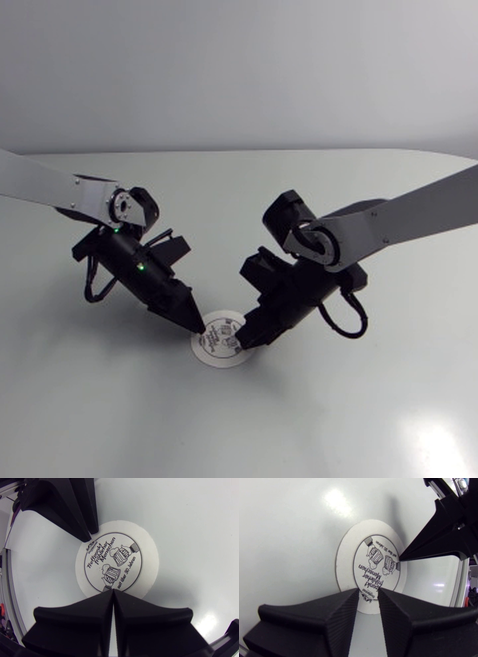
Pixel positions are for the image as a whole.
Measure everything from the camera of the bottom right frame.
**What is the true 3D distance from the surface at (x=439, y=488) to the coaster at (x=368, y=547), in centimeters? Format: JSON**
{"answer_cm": 11.8}

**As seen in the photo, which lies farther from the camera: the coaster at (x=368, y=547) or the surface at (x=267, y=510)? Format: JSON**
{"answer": "coaster at (x=368, y=547)"}

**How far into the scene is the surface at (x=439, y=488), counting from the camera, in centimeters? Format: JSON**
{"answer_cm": 12.2}

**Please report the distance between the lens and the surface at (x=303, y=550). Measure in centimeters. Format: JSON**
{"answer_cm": 9.6}

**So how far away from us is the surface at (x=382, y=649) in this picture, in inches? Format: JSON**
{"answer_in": 5.8}

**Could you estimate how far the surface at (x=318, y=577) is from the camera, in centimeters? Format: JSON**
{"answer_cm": 10.4}

